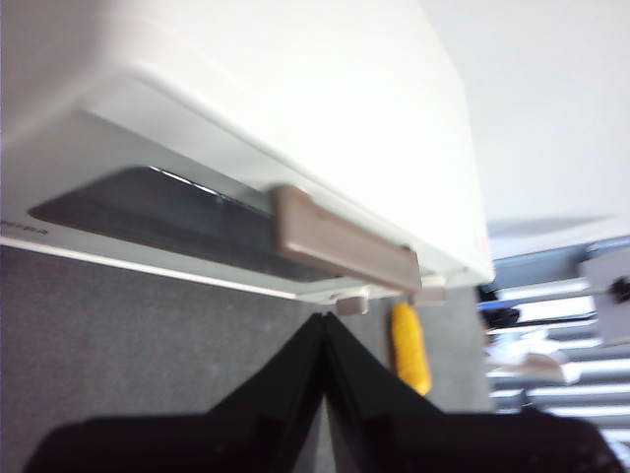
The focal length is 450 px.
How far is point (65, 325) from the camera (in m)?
0.280
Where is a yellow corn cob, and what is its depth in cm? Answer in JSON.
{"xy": [411, 362], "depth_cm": 61.3}
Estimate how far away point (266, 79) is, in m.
0.158
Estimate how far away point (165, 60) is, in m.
0.119
